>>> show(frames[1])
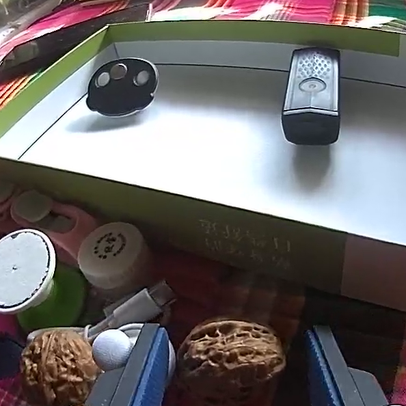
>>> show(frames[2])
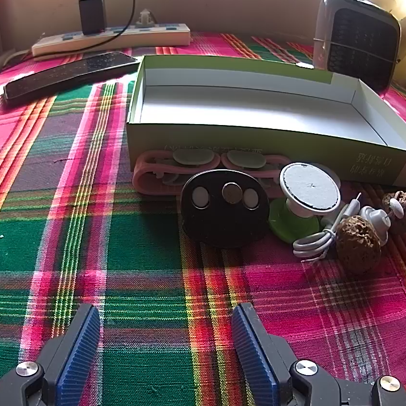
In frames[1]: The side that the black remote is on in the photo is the right.
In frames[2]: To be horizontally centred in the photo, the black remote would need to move right.
